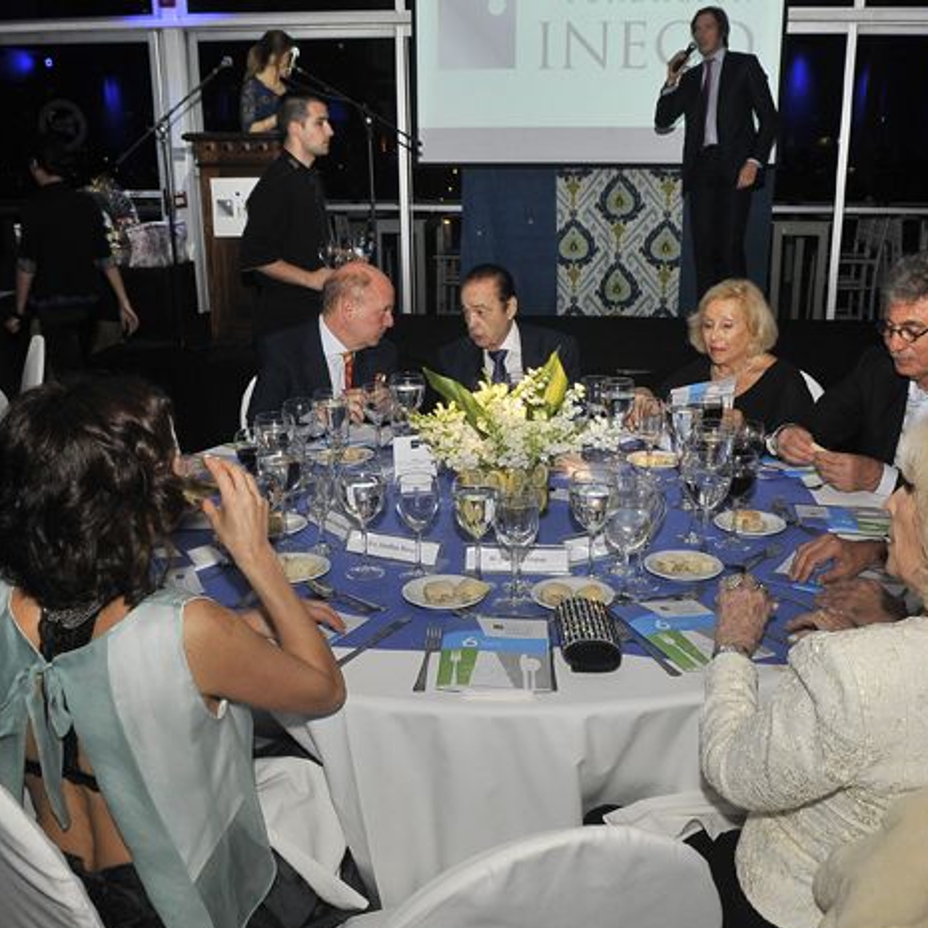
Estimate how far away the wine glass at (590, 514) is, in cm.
228.9
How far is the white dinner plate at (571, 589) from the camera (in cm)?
228.7
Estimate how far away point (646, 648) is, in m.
2.05
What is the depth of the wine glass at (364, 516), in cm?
239.8
